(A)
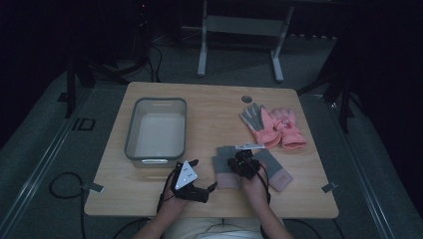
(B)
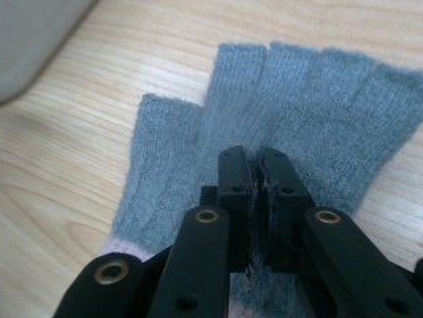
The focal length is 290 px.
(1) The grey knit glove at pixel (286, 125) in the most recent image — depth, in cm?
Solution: 9.9 cm
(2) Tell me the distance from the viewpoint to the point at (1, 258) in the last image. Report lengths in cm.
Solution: 14.5 cm
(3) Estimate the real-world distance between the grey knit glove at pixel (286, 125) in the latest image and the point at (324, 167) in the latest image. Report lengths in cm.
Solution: 1.9 cm
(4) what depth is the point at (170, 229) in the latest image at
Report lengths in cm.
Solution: 9.8 cm
